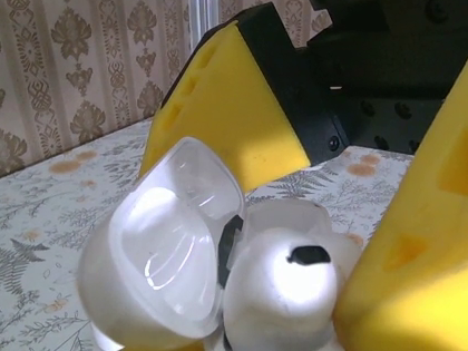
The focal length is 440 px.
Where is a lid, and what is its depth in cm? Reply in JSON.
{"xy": [148, 283], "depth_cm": 5.4}
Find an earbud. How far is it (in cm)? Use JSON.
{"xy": [282, 283], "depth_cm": 5.7}
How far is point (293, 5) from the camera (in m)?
0.765
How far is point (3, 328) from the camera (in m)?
0.340
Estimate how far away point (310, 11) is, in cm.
75.7
